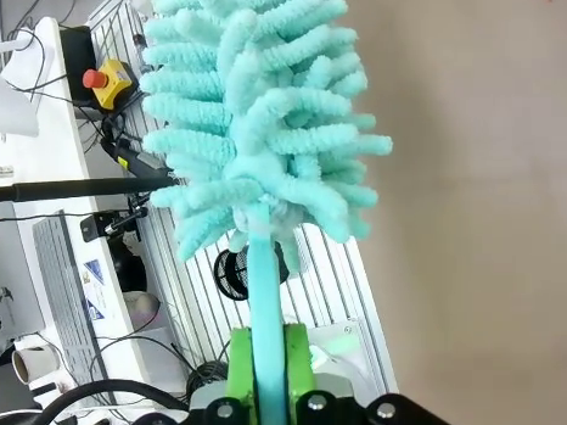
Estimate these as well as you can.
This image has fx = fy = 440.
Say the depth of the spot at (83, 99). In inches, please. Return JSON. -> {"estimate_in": 35.0}
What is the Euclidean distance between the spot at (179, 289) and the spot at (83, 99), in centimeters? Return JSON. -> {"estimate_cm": 47.5}
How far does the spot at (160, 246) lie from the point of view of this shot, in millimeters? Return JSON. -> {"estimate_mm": 821}
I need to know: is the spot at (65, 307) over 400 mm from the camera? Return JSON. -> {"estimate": true}
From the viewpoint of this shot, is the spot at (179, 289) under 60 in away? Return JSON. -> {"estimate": true}
